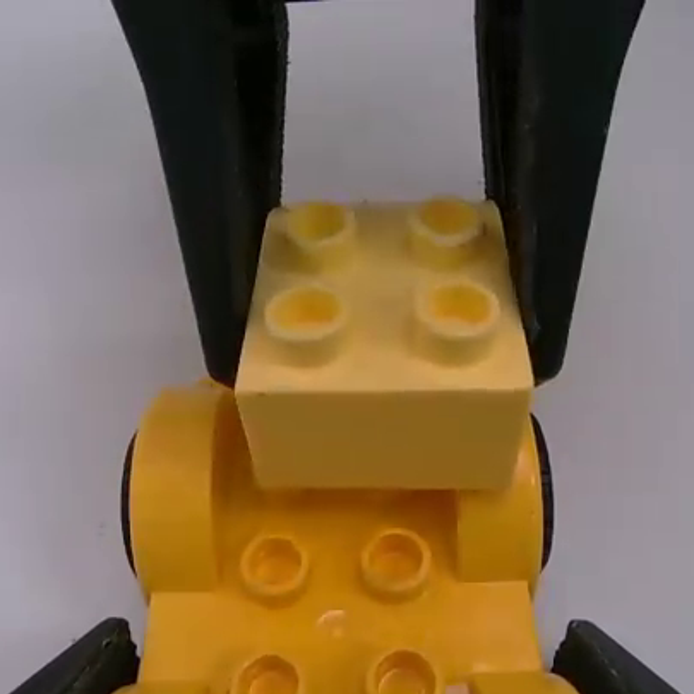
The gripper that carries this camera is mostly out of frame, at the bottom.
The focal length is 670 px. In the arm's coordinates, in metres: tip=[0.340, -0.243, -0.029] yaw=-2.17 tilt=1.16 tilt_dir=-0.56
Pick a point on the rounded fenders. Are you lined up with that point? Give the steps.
Rounded fenders: at (173, 499)
Spot straight below the gripper: (340, 660)
Error right in the picture ≈ -0.021 m
Error up in the picture ≈ 0.015 m
Picture right, in the arm's axes = (cos(yaw), sin(yaw)) = (cos(-2.17), sin(-2.17)) = (-0.564, -0.826)
Picture up, in the arm's axes = (-sin(yaw), cos(yaw)) = (0.826, -0.564)
Move = error right × picture right + error up × picture up = -0.021 × (-0.564, -0.826) + 0.015 × (0.826, -0.564) = (0.024, 0.009) m
Goal = tip + move = (0.340, -0.243) + (0.024, 0.009) = (0.364, -0.234) m
Distance to move = √(0.024² + 0.009²) = 0.026 m
Lined up (within 0.02 m)? 0.026 ≥ 0.02, so no
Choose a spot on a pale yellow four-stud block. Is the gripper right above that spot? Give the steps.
Pale yellow four-stud block: at (384, 369)
Spot straight below the gripper: (340, 660)
Error right in the picture ≈ 0.008 m
Error up in the picture ≈ 0.018 m
Picture right, in the arm's axes = (cos(yaw), sin(yaw)) = (cos(-2.17), sin(-2.17)) = (-0.564, -0.826)
Picture up, in the arm's axes = (-sin(yaw), cos(yaw)) = (0.826, -0.564)
Move = error right × picture right + error up × picture up = 0.008 × (-0.564, -0.826) + 0.018 × (0.826, -0.564) = (0.010, -0.017) m
Goal = tip + move = (0.340, -0.243) + (0.010, -0.017) = (0.350, -0.260) m
Distance to move = √(0.010² + (-0.017)²) = 0.01972 m
Lined up (within 0.02 m)? 0.01972 < 0.02, so yes
